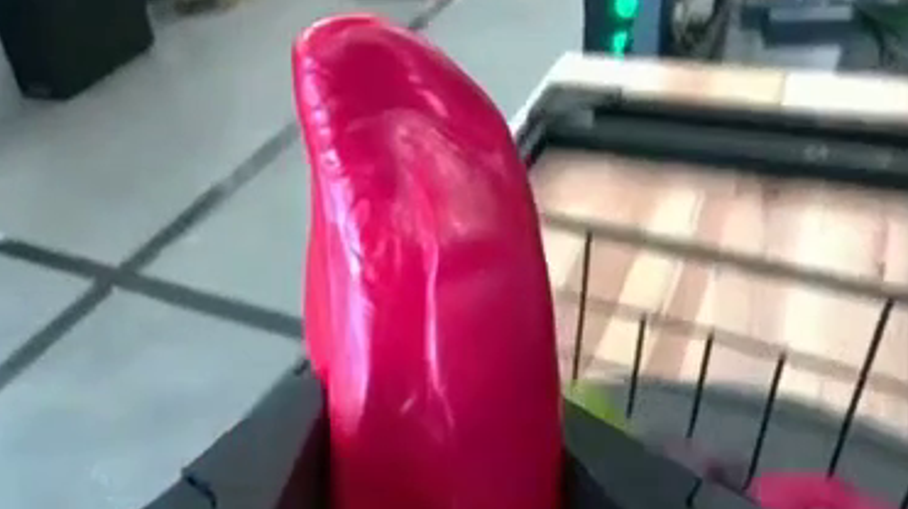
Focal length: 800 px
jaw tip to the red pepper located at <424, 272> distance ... 31 mm
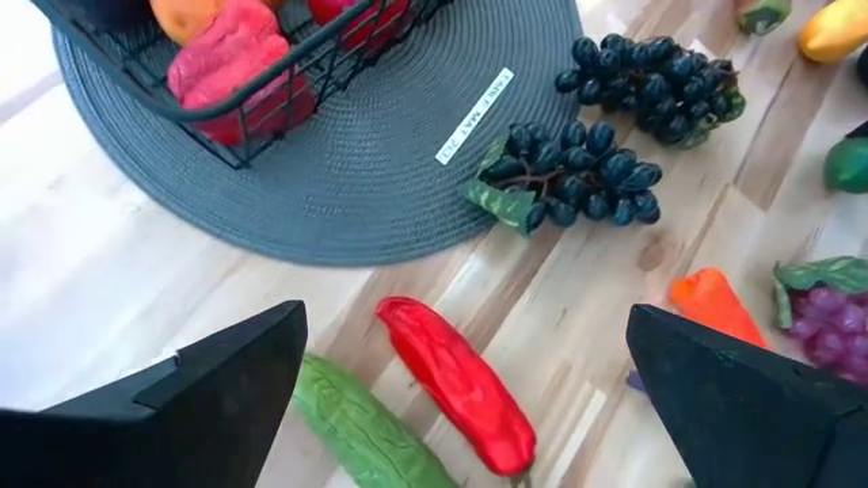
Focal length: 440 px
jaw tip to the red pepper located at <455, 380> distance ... 152 mm
